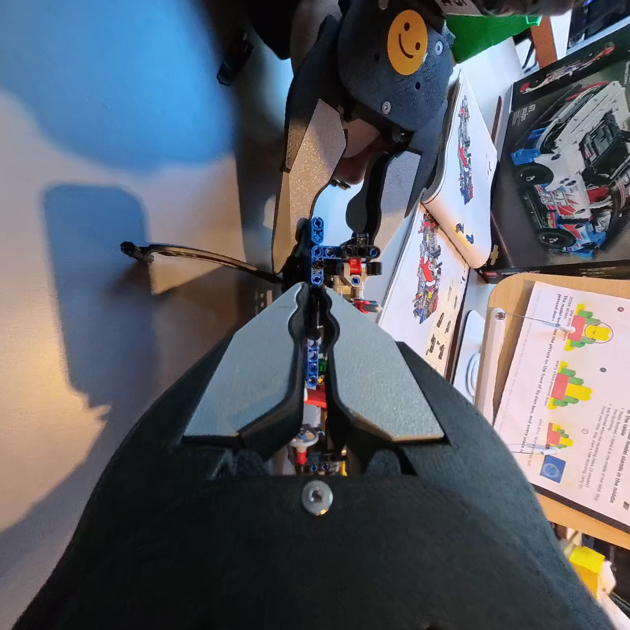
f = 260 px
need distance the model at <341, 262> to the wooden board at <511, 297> 38.3 cm
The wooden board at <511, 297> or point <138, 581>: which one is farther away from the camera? the wooden board at <511, 297>
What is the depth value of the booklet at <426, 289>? 39.8 cm
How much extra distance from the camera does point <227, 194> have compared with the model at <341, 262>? 5.3 cm
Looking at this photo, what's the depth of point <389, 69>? 14.5 cm
